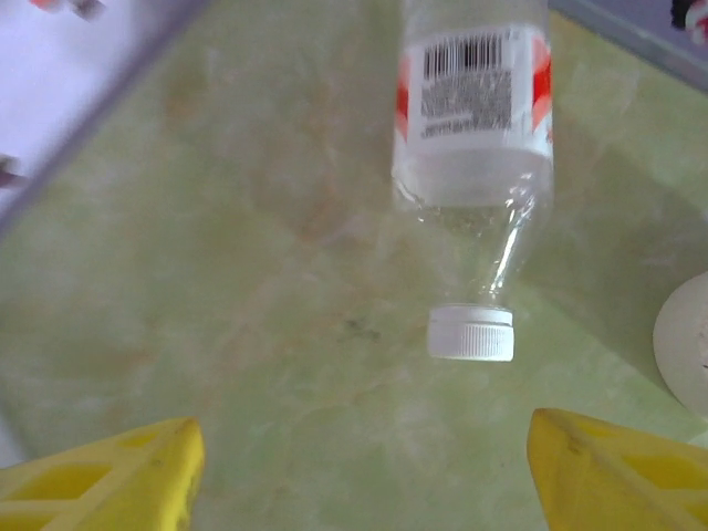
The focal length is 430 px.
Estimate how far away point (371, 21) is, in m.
0.244
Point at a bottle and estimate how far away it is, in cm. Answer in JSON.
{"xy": [472, 144], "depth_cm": 14.7}
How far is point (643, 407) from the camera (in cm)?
17.5
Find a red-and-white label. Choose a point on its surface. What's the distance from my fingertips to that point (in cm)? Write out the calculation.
Where the fingertips would meet: pixel (365, 435), depth ≈ 9.3 cm
Red-and-white label: pixel (476, 85), depth ≈ 15.0 cm
Ahead = object depth − fingertip depth = 15.0 − 9.3 = 5.7 cm
Right of the fingertips ≈ 4.0 cm
Down from the fingertips ≈ -10.0 cm
Distance = √(ahead² + right² + down²) = √(5.7² + 4.0² + (-10.0)²) = 12.2 cm
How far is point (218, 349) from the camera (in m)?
0.228
